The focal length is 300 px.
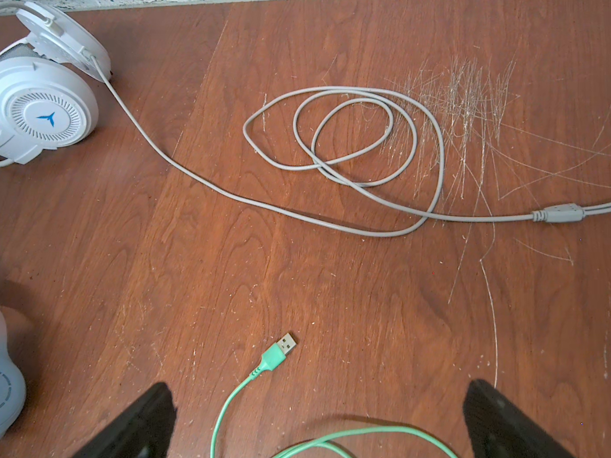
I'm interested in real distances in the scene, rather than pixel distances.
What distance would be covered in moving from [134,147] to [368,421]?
14.95 inches

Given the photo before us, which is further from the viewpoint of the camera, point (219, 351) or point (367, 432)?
point (219, 351)

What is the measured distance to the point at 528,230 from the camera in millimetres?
242

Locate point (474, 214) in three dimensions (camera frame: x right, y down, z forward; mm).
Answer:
(149, -12, 256)

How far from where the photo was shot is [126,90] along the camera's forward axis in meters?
0.419

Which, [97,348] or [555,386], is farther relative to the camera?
[97,348]

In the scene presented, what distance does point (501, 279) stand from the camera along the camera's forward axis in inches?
9.23

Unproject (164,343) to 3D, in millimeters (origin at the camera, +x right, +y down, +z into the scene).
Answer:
(-130, 99, 283)

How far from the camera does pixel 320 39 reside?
14.63 inches

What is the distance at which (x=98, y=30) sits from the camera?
0.486 metres

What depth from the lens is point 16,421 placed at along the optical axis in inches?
11.42

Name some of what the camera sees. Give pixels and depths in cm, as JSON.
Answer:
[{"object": "splitter", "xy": [559, 215], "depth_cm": 23.0}, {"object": "USB plug", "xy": [276, 356], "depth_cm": 24.6}, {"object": "white headphones", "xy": [35, 111], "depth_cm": 34.1}]

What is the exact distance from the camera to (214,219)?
31.7 cm

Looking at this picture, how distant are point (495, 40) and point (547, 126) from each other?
0.113 meters

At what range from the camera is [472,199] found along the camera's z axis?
0.858 ft

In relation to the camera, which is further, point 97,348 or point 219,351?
point 97,348

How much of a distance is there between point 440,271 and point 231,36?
389 millimetres

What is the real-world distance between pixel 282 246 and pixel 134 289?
0.157m
